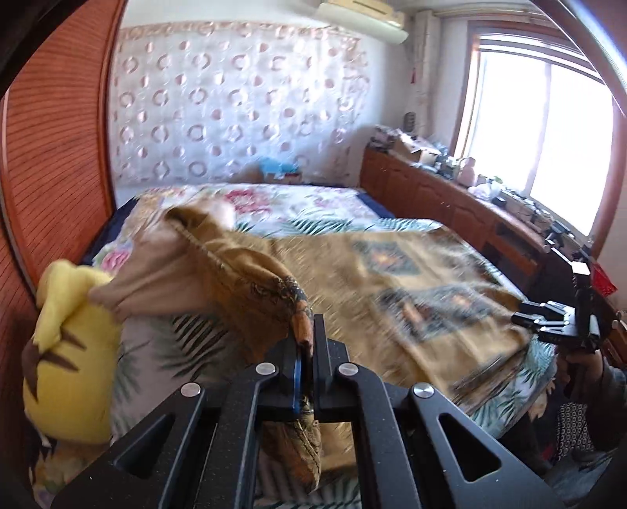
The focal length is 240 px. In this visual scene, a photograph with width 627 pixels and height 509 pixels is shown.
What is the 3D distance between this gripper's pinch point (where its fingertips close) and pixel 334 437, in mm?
107

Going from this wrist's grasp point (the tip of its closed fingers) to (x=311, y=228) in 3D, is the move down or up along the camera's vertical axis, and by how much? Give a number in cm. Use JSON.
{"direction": "up", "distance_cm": 9.7}

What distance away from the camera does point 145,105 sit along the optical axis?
1254mm

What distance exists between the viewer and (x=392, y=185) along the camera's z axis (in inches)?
72.78

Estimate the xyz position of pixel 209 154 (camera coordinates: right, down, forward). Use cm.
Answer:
(-78.7, -88.2, 170.0)

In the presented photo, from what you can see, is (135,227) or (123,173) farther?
(123,173)

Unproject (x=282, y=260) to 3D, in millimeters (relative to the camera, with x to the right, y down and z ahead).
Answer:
(-35, -3, 341)

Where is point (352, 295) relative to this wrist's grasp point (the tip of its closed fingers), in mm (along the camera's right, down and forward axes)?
(55, 3, 157)

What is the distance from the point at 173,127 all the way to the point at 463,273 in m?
2.030

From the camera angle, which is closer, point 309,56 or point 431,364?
point 431,364

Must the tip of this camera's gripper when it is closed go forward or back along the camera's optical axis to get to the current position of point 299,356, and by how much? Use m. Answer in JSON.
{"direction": "back", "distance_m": 0.048}

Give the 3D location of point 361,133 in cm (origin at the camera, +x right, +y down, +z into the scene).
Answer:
(50.5, -120.8, 197.9)

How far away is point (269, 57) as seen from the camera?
1.365 meters

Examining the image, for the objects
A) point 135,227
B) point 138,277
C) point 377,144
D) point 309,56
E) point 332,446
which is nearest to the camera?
point 332,446

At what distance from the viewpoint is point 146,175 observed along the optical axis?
1589mm

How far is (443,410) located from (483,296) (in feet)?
1.140

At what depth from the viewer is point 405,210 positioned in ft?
5.735

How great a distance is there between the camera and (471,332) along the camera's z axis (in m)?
0.239

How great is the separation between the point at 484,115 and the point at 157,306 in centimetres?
227.8

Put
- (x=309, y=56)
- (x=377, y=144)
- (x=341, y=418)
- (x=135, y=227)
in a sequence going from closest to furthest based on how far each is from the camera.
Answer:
(x=341, y=418)
(x=135, y=227)
(x=309, y=56)
(x=377, y=144)

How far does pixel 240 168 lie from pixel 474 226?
5.872 feet

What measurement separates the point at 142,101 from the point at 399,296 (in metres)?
2.115

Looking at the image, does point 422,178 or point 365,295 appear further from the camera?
point 422,178

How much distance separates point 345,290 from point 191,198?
1.068 m

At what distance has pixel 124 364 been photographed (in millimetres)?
168

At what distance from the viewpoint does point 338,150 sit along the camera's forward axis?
2.010 m

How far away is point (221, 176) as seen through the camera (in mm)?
1837
